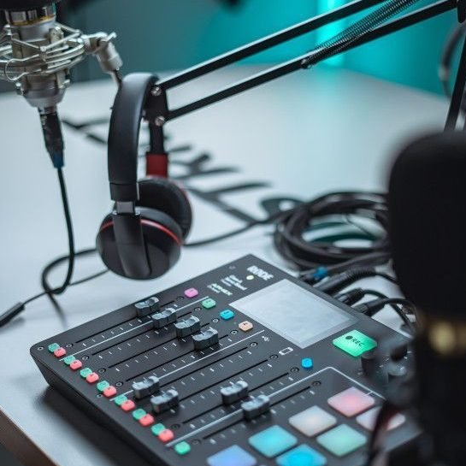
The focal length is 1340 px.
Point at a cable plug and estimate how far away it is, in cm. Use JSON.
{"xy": [344, 280], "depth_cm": 143.6}
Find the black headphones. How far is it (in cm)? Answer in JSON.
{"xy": [142, 200], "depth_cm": 146.9}
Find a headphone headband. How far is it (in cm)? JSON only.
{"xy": [126, 135], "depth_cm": 134.1}
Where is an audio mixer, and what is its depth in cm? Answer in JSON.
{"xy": [233, 388], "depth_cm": 121.6}
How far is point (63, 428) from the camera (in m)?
1.273
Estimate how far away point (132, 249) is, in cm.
139.1
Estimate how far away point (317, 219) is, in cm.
170.8
